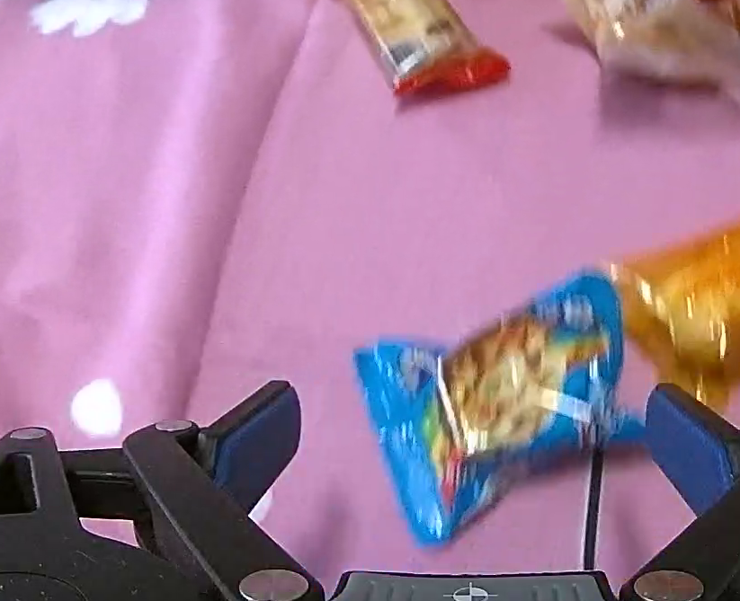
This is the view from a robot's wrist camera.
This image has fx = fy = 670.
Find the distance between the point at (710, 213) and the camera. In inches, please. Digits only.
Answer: 10
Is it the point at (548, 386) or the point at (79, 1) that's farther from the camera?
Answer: point at (79, 1)
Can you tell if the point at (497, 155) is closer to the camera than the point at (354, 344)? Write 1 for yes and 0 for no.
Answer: 0
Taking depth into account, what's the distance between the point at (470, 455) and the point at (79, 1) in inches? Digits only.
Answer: 14
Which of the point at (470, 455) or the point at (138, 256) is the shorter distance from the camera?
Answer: point at (470, 455)
